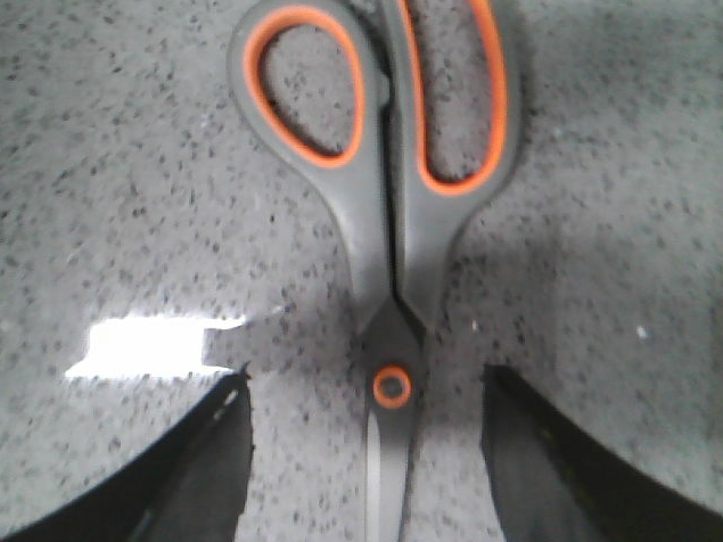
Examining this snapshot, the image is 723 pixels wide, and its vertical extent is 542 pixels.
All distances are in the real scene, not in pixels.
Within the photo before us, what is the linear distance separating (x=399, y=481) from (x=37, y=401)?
0.108 metres

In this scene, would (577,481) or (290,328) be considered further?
(290,328)

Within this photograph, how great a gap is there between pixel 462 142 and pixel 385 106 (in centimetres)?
2.5

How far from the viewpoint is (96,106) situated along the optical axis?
15.9cm

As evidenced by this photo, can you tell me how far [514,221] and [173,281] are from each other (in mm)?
101

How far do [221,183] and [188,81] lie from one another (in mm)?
30

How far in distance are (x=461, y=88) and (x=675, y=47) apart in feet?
0.206

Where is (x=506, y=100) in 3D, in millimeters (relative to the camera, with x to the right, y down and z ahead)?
(39, -46, 149)

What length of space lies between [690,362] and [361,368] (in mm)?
97

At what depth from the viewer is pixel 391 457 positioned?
16.2 cm

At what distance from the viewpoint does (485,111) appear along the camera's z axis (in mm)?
158

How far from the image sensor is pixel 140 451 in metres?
0.167

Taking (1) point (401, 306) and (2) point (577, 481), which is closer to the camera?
(2) point (577, 481)

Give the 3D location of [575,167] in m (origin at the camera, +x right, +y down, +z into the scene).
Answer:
(0.062, -0.030, 0.161)

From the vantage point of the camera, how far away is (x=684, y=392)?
166 millimetres

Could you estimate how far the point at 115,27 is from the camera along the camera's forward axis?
157 millimetres

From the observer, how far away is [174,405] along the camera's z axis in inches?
6.52

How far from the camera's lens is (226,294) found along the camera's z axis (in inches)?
6.43

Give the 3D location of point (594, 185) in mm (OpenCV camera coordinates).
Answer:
(68, -25, 162)

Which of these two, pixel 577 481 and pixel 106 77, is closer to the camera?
pixel 577 481

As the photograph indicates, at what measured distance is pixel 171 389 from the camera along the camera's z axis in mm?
165
